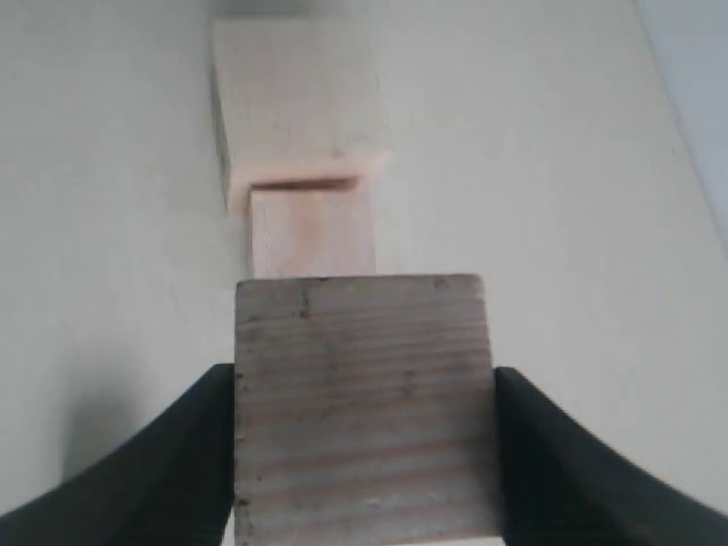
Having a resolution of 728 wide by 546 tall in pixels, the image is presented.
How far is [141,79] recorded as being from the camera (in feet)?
1.097

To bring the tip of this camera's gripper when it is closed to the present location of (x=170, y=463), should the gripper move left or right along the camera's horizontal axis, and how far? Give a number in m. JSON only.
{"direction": "left", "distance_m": 0.027}

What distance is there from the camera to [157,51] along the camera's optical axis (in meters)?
0.340

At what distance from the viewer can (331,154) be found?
0.877ft

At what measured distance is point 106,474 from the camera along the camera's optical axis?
0.078m

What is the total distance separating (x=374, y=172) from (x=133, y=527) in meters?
0.235

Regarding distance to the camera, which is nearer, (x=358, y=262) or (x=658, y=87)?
(x=358, y=262)

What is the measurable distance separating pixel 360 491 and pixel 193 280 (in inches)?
9.38

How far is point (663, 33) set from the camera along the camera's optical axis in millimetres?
427

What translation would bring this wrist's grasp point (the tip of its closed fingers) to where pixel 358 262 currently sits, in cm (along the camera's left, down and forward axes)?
(0.1, -2.6, 16.2)

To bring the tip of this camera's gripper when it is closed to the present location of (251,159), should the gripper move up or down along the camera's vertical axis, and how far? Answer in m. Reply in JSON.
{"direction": "up", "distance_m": 0.073}

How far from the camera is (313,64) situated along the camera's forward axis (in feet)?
0.911

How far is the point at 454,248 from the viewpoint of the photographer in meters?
0.358

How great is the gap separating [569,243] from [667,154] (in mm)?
112

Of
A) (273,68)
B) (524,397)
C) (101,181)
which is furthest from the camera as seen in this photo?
(101,181)

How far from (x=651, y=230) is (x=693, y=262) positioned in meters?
0.039

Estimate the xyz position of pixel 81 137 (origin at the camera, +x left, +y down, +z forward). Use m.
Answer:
(0.159, -0.064, 0.319)

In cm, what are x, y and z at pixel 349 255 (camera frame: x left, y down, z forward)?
(0.6, 0.3, 28.2)

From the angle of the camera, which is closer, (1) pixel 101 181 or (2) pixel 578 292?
(1) pixel 101 181

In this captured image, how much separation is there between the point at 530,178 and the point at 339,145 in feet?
0.554

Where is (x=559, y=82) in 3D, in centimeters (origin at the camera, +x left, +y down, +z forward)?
(-14.1, -12.0, 40.5)

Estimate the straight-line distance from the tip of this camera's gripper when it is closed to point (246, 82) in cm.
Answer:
19.2

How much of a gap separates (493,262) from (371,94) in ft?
0.469

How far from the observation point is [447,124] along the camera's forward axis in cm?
37.6

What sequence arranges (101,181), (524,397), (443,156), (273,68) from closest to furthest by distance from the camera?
(524,397)
(273,68)
(101,181)
(443,156)

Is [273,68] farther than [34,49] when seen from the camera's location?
No

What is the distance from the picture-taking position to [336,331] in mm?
104
